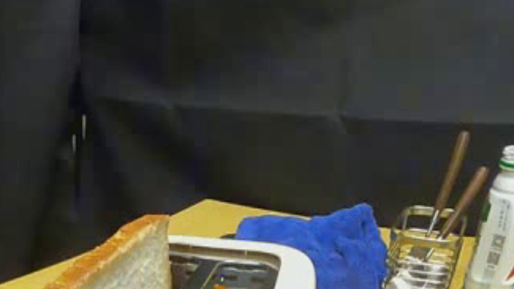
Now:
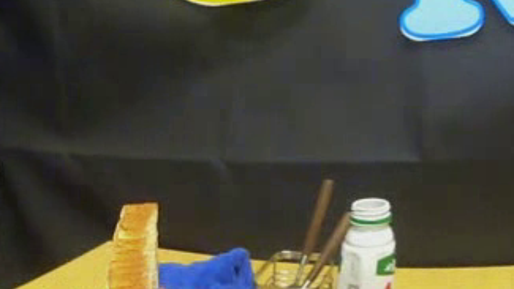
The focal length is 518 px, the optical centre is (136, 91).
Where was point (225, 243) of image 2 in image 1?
[345, 200]
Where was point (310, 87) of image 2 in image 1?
[435, 46]
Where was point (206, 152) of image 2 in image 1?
[322, 109]
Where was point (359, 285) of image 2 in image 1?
[506, 235]
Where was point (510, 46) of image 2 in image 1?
out of view
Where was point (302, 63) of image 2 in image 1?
[428, 21]
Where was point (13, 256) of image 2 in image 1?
[94, 215]
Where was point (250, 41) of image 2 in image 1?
out of view
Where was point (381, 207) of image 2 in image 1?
out of view
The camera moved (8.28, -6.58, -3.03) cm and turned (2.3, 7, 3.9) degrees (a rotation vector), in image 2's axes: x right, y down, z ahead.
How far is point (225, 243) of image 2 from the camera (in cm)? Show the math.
In image 1: (345, 200)
Lens distortion: too large to triangulate
Estimated depth ≈ 81.3 cm
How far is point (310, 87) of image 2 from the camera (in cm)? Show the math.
In image 1: (435, 46)
Lens distortion: too large to triangulate
Estimated depth ≈ 71.9 cm
